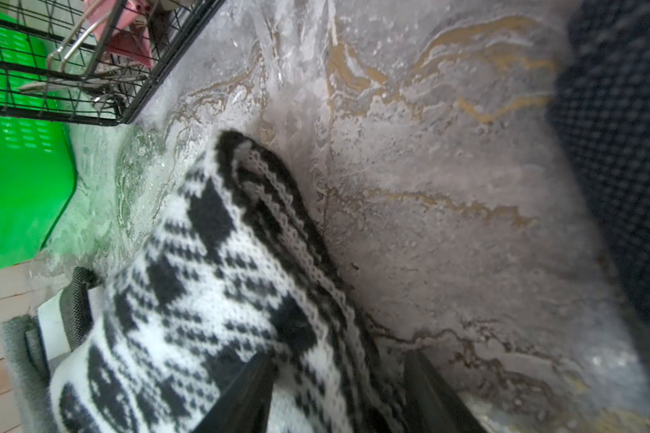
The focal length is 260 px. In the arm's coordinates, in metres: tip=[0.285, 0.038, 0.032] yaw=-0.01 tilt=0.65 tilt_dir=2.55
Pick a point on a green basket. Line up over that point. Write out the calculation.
Green basket: at (32, 207)
Spot straight below the gripper: (343, 366)
Error right in the picture ≈ -0.383 m
Error up in the picture ≈ 0.035 m
Picture right, in the arm's axes = (cos(yaw), sin(yaw)) = (cos(-0.01), sin(-0.01)) = (1.000, -0.010)
Picture up, in the arm's axes = (-sin(yaw), cos(yaw)) = (0.010, 1.000)
Move = error right × picture right + error up × picture up = -0.383 × (1.000, -0.010) + 0.035 × (0.010, 1.000) = (-0.383, 0.039) m
New position = tip + move = (0.285, 0.038) + (-0.383, 0.039) = (-0.098, 0.077) m
Length of the move = √((-0.383)² + 0.039²) = 0.385 m
Lined up before the move (within 0.02 m)? 0.385 ≥ 0.02, so no
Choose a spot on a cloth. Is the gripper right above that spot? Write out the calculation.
Cloth: at (232, 287)
Spot straight below the gripper: (343, 366)
Error right in the picture ≈ -0.038 m
Error up in the picture ≈ 0.026 m
Picture right, in the arm's axes = (cos(yaw), sin(yaw)) = (cos(-0.01), sin(-0.01)) = (1.000, -0.010)
Picture up, in the arm's axes = (-sin(yaw), cos(yaw)) = (0.010, 1.000)
Move = error right × picture right + error up × picture up = -0.038 × (1.000, -0.010) + 0.026 × (0.010, 1.000) = (-0.038, 0.026) m
New position = tip + move = (0.285, 0.038) + (-0.038, 0.026) = (0.247, 0.064) m
Length of the move = √((-0.038)² + 0.026²) = 0.046 m
Lined up (within 0.02 m)? 0.046 ≥ 0.02, so no
